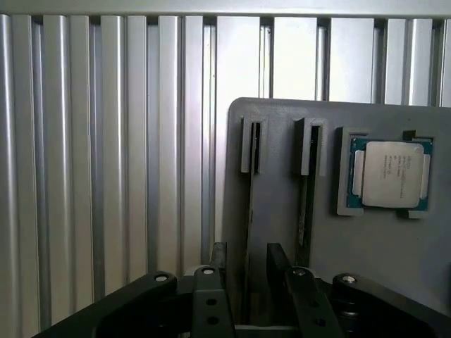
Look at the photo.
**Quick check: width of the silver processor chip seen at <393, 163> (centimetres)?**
3.7 centimetres.

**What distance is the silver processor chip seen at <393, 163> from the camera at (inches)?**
6.9 inches.

